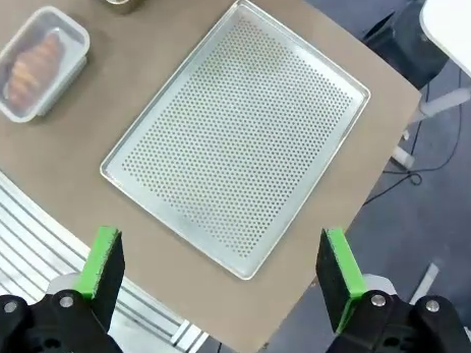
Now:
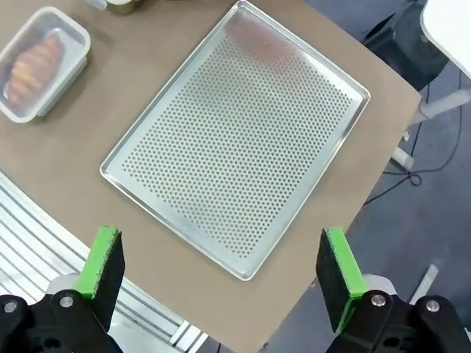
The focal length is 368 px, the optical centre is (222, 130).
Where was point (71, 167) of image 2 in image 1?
[71, 166]
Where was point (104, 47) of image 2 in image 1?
[103, 46]
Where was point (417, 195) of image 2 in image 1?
[417, 195]
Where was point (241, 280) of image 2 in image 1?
[242, 279]
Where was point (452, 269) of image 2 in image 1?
[452, 268]
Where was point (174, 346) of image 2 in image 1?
[175, 345]
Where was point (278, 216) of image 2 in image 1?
[278, 215]
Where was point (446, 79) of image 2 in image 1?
[445, 78]
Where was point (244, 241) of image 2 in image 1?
[244, 240]
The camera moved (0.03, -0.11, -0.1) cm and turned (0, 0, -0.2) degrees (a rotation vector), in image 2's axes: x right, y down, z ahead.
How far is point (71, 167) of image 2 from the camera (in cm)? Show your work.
In image 1: (71, 166)
Lens distortion: too large to triangulate
Estimated depth ~ 58.4 cm
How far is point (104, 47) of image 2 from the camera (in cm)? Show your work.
In image 1: (103, 46)
Lens distortion: too large to triangulate
Estimated depth ~ 62.8 cm
